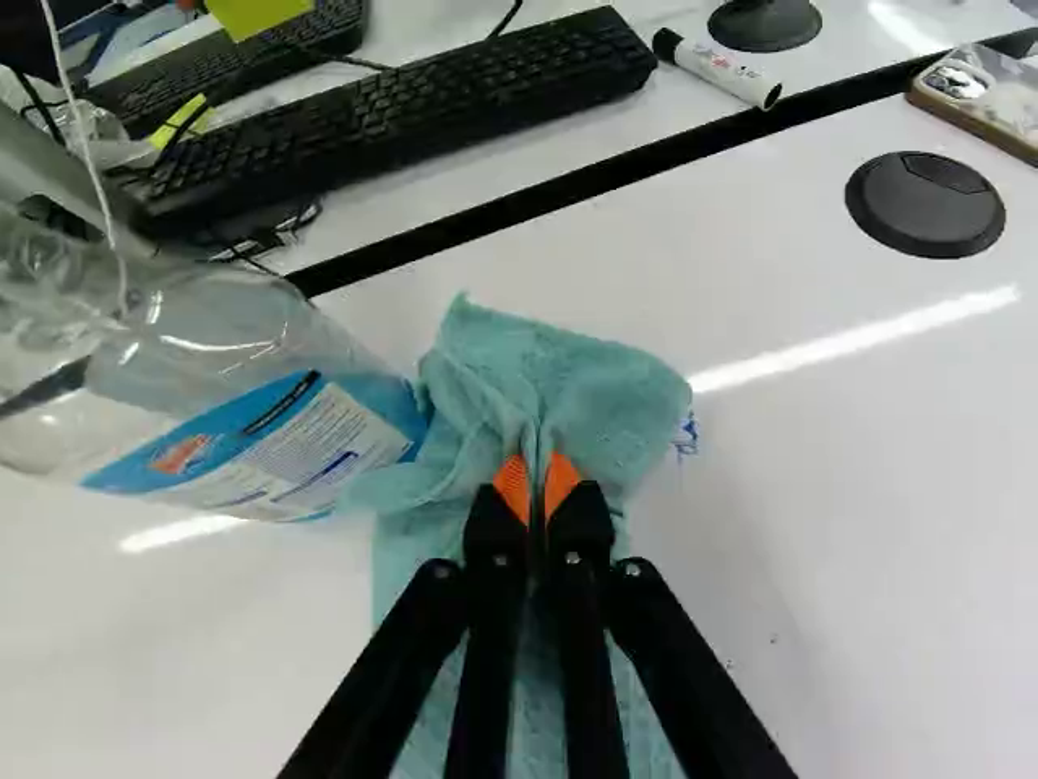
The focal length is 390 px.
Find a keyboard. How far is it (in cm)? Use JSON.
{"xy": [406, 117], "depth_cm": 30.9}
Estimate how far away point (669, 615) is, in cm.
10.7
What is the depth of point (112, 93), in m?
0.467
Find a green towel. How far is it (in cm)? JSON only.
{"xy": [560, 387], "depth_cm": 16.2}
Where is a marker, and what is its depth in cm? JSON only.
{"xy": [717, 68], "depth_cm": 28.7}
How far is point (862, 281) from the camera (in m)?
0.226
